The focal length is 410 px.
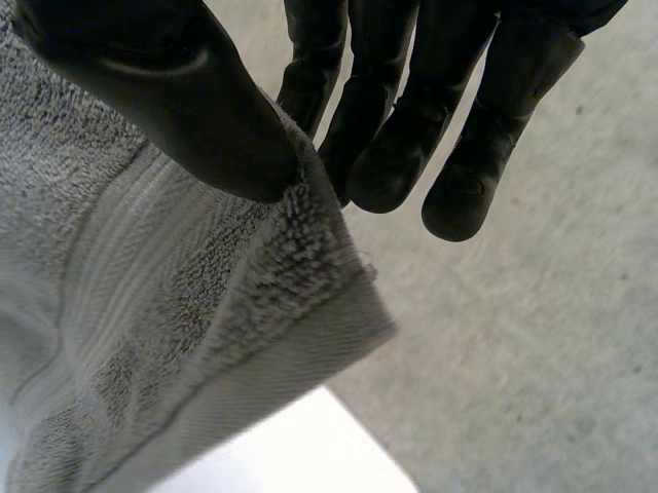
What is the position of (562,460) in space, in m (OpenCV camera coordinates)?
(0.361, 0.331, 0.609)

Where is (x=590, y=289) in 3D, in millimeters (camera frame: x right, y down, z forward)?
(385, 67, 583)

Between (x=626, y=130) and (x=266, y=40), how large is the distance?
1.924 feet

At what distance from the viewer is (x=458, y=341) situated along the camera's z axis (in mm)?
649

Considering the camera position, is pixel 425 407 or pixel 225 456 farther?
pixel 425 407

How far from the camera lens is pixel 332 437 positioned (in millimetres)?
630

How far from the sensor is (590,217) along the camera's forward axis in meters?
0.577

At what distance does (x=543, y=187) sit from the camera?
1.954 feet

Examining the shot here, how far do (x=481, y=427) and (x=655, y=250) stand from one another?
1.195 ft

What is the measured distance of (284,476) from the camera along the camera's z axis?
1.671 ft

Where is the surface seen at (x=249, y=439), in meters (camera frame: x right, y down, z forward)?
(-0.099, 0.254, 0.522)

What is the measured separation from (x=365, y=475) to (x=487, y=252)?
388 mm

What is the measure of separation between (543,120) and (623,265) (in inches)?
9.30

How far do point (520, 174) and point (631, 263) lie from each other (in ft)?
0.642

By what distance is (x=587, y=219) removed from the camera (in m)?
0.579

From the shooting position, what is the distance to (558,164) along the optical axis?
0.587m

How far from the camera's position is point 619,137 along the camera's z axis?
560 millimetres

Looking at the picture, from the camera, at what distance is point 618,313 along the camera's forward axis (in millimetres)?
573

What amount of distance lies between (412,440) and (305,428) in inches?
7.91

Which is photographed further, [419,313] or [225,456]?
[419,313]
